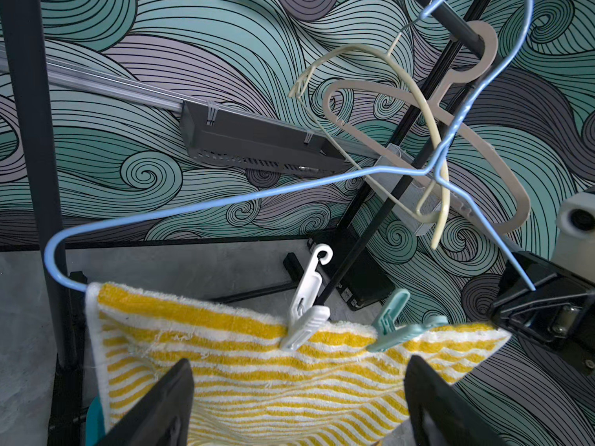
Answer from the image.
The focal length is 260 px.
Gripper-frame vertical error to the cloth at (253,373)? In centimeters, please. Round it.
down: 8

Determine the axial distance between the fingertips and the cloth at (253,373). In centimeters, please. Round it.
5

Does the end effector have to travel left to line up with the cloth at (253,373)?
Yes.

